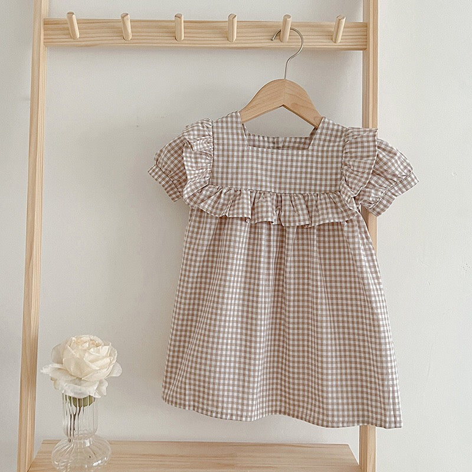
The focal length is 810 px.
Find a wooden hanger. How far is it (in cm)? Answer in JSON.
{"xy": [282, 97], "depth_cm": 128.8}
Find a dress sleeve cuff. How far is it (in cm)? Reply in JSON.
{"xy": [393, 193], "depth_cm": 126.9}
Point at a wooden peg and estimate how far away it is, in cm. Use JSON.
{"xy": [72, 25], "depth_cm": 129.7}
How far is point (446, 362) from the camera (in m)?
1.37
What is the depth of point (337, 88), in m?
1.36
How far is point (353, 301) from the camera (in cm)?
127.3
